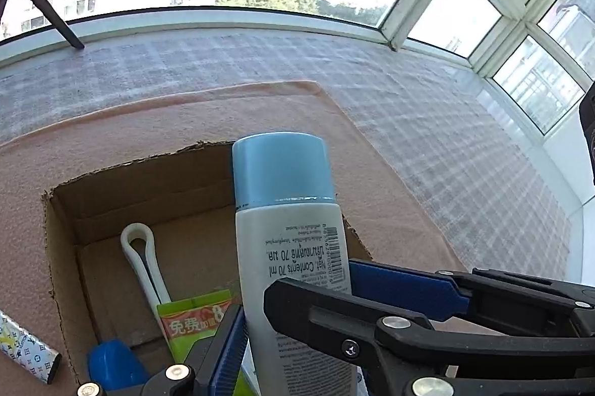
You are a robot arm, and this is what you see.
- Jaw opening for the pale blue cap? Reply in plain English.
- I'd estimate 40 mm.
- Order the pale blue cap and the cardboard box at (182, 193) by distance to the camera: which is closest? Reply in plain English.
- That's the pale blue cap.
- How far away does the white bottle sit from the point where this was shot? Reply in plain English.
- Depth: 114 mm.
